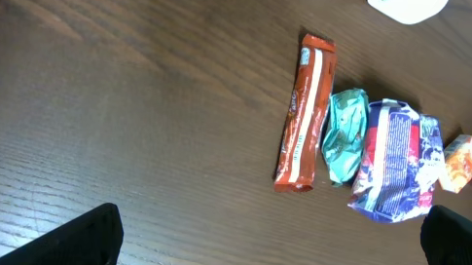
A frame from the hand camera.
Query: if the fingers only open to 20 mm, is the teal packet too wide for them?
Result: yes
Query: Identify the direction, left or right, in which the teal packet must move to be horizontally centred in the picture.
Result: left
